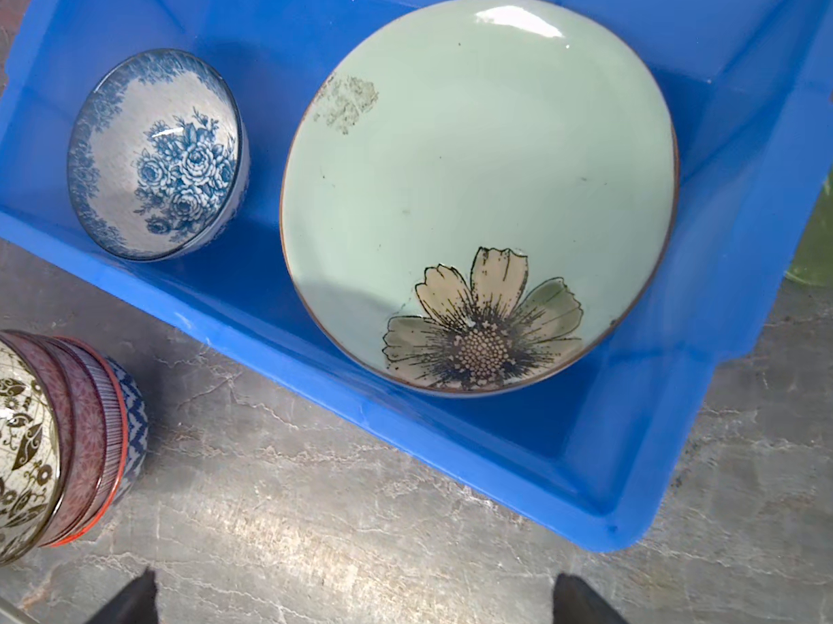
Is the mint plate seen at (471, 160) too wide for the robot's fingers, which open to 280 mm? (Y/N)
Answer: N.
Taking the mint plate seen at (471, 160) as reference, does the blue bowl seen at (158, 154) lie to the right or left of it in the picture?
Answer: Left.
Where is the mint plate seen at (471, 160) relative to the blue plastic bin seen at (189, 317) in the image, left or right?
Answer: Right.
